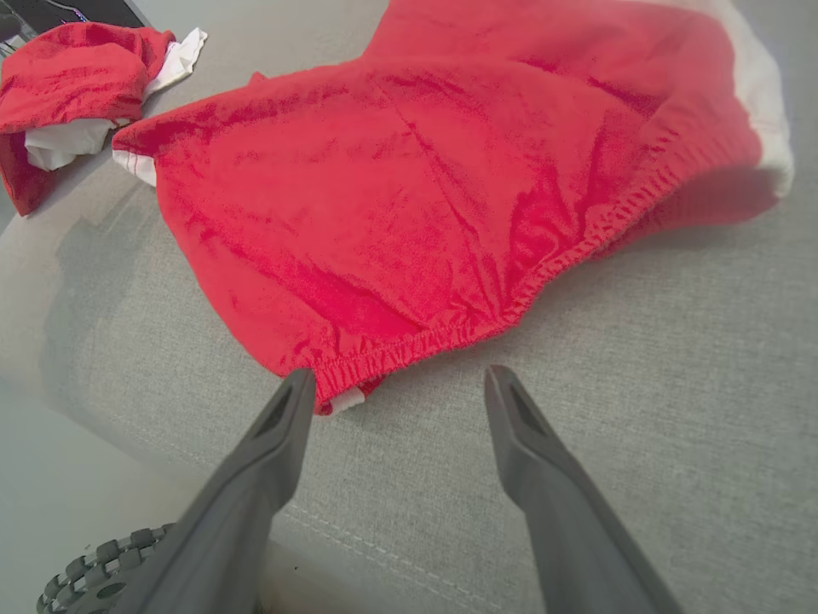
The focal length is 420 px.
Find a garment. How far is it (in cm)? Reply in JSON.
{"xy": [392, 184], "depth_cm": 20.8}
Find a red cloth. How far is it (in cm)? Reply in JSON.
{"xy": [77, 75], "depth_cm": 39.6}
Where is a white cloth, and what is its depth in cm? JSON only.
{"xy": [63, 141], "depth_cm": 40.4}
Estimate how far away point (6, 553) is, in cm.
76.1
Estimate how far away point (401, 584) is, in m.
0.160
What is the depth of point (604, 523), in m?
0.064
